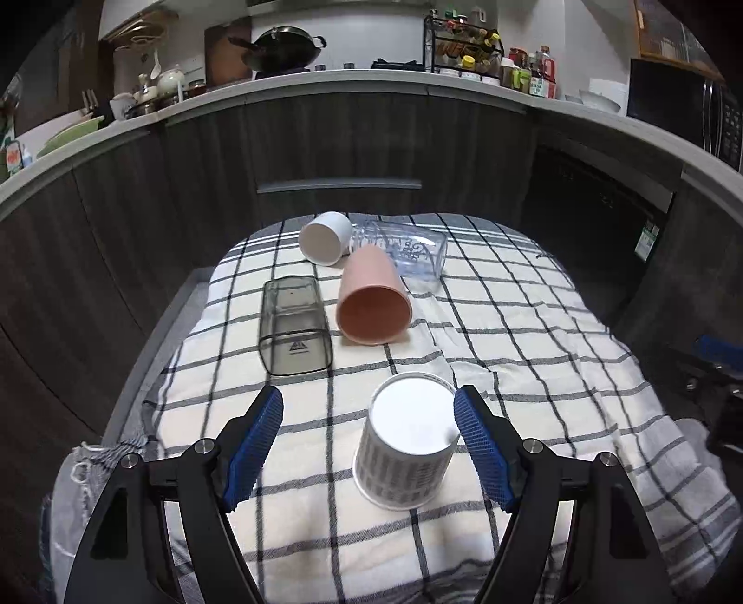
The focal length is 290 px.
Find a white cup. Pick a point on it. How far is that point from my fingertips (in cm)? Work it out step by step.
Where the fingertips would meet: pixel (367, 389), depth ~ 13.1 cm
White cup: pixel (324, 237), depth ~ 37.9 cm
Ahead = object depth - fingertip depth = 37.9 - 13.1 = 24.8 cm
Right of the fingertips ~ -5.9 cm
Down from the fingertips ~ -14.2 cm
Straight-line distance = sqrt(ahead**2 + right**2 + down**2) = sqrt(24.8**2 + (-5.9)**2 + (-14.2)**2) = 29.2 cm
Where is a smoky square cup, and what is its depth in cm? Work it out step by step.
Location: (292, 325)
Edges: (258, 330), (326, 320)
Size in pixels = sqrt((326 - 258)**2 + (330 - 320)**2) = 69 px
Physical size ~ 7.9 cm
Depth = focal length * physical size / size in pixels = 290 * 7.9 / 69 = 33.2 cm
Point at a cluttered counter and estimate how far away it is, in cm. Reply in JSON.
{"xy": [348, 75], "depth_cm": 63.6}
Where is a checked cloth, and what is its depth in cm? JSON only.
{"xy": [533, 352], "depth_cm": 28.7}
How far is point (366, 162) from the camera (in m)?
0.87
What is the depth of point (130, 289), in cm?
70.5
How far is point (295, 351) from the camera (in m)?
0.29
